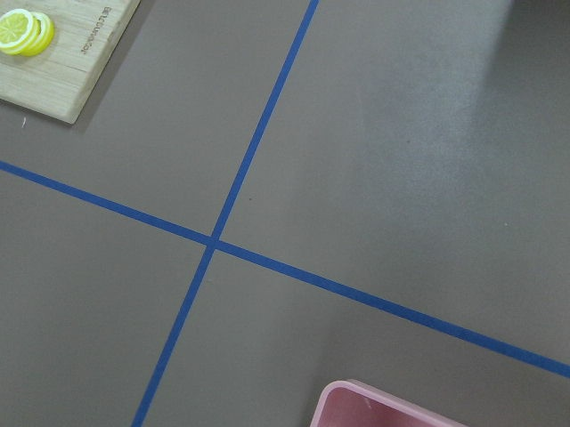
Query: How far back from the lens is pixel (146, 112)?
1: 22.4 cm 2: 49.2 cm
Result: 2
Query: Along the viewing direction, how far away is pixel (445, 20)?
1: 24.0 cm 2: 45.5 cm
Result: 2
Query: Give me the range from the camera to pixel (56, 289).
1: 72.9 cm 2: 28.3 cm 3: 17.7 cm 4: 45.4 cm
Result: 4
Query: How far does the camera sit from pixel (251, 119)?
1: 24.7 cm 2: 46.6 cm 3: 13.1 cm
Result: 2
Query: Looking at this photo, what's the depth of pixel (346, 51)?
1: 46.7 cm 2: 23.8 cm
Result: 1
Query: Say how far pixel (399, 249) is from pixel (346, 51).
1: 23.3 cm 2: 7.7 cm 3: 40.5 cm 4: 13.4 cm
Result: 1
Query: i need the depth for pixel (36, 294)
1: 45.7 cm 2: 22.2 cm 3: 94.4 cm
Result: 1
